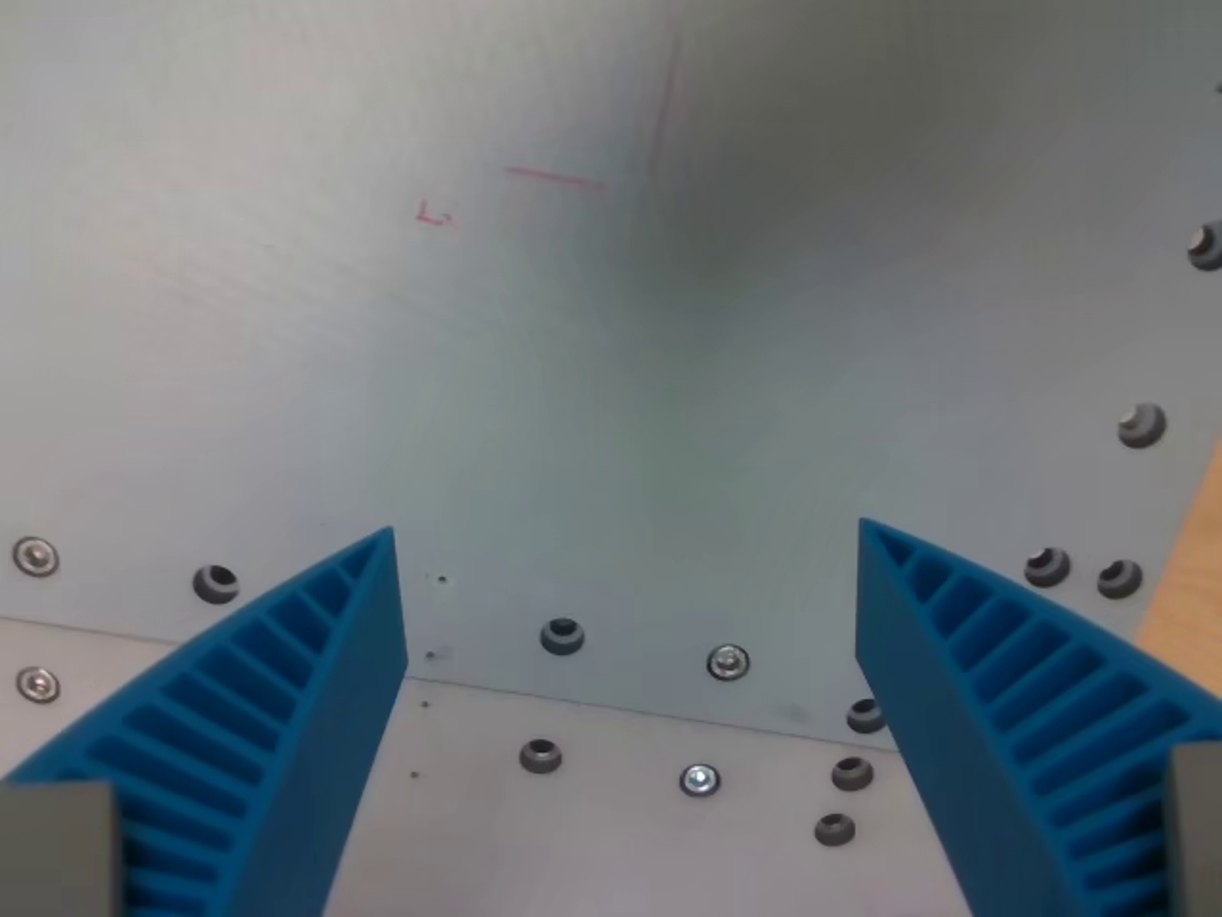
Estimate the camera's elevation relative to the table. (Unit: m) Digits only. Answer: 0.416
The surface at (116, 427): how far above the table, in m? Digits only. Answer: 0.000
